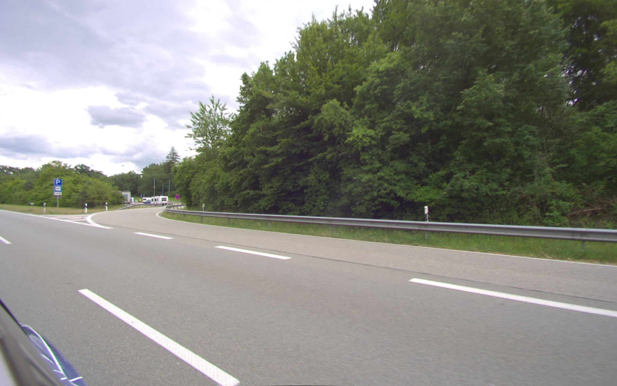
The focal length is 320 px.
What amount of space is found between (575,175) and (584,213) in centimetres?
164

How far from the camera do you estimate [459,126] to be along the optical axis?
13.8 meters

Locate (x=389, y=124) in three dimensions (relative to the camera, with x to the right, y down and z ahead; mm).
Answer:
(3750, -2857, 14000)

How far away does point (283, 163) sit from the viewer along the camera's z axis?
18714mm

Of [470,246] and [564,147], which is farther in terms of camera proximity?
[564,147]

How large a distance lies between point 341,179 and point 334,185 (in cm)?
157

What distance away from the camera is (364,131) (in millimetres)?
14108

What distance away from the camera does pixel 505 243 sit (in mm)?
9368

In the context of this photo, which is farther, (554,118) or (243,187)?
(243,187)

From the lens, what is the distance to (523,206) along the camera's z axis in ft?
38.9

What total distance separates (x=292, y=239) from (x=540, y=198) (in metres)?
10.5

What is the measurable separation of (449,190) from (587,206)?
4.61 m

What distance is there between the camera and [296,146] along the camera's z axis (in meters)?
18.8

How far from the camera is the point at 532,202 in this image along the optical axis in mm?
11324

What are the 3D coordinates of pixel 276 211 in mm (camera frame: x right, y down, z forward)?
(-1865, 1321, 22214)

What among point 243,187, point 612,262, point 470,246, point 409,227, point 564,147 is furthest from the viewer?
point 243,187

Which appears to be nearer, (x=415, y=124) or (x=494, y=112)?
(x=494, y=112)

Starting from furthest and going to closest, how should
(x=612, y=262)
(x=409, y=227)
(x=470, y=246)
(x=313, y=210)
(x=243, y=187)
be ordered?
1. (x=243, y=187)
2. (x=313, y=210)
3. (x=409, y=227)
4. (x=470, y=246)
5. (x=612, y=262)

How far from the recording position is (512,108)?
10.7 metres

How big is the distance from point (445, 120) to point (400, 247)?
20.5 ft

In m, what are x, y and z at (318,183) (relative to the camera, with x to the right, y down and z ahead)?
(0.78, -0.44, 17.01)

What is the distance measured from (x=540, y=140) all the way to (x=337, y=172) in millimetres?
9515

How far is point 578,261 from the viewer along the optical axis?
24.4 feet
